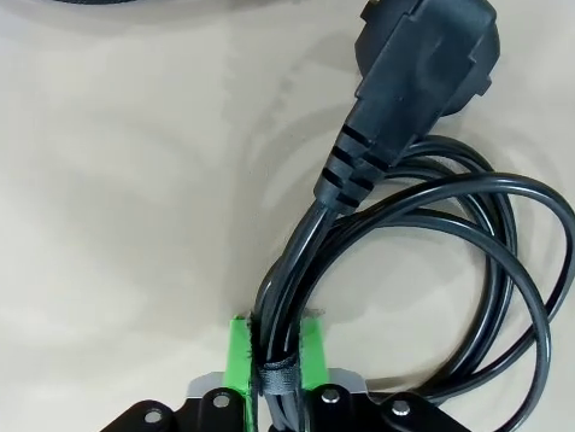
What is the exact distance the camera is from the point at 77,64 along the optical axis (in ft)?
0.379

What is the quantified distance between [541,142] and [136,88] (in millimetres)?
135

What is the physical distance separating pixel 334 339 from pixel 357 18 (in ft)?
0.363

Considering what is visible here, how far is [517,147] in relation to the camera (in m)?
0.135

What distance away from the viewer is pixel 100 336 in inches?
5.92

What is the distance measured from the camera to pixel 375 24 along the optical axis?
8.2 centimetres

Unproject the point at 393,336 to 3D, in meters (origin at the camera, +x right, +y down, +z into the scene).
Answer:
(0.041, 0.045, 0.159)

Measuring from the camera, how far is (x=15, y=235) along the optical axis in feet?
0.437

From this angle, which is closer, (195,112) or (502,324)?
(195,112)

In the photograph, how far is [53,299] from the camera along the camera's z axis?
14.3cm

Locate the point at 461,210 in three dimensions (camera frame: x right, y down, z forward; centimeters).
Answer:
(5.9, -0.2, 14.1)

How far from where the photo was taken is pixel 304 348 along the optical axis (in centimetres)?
12.9

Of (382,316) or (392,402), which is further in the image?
(382,316)

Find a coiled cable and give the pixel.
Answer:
[424,46]

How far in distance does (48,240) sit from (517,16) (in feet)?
0.572

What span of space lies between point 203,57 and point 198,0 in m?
0.017

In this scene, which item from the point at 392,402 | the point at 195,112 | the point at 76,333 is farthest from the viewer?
the point at 76,333

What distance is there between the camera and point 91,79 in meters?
0.118
